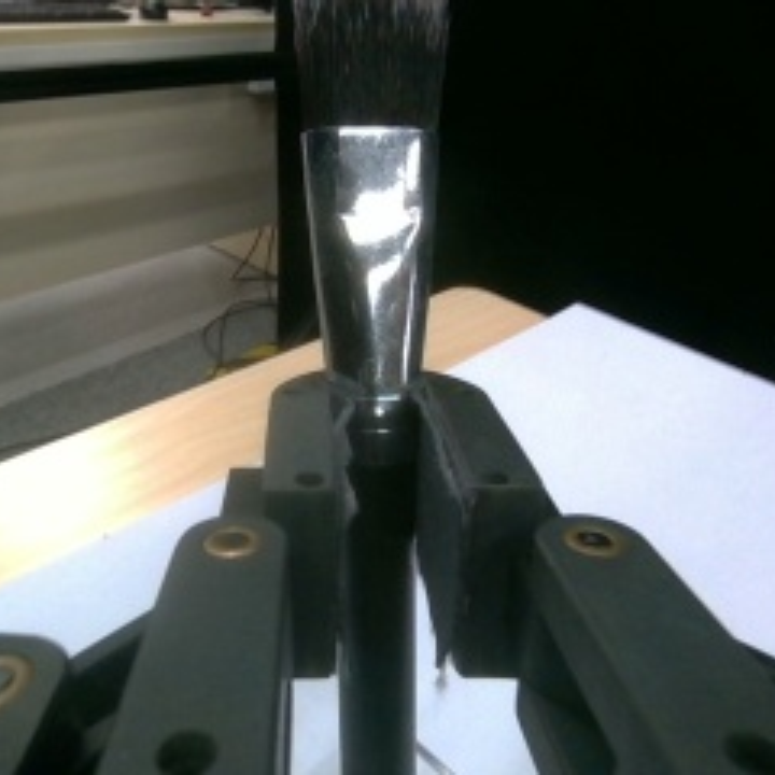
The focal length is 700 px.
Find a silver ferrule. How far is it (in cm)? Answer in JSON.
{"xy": [369, 163], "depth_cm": 8.2}
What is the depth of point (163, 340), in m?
1.863
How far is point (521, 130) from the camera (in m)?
1.086
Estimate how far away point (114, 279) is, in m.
1.922
